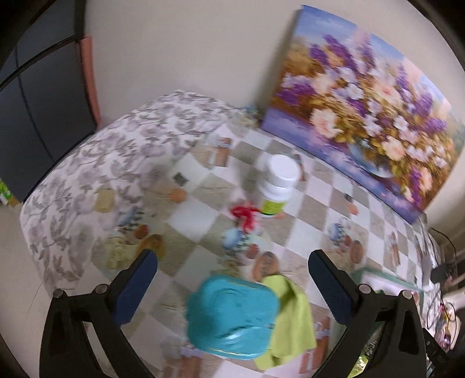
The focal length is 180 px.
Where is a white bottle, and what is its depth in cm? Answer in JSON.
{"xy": [276, 183], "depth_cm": 23.6}
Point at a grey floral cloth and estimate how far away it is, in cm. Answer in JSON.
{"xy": [116, 164], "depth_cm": 33.2}
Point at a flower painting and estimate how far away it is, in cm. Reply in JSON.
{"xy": [351, 101], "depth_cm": 30.9}
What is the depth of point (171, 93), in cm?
55.5
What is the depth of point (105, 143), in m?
0.366
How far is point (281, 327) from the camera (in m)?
0.192
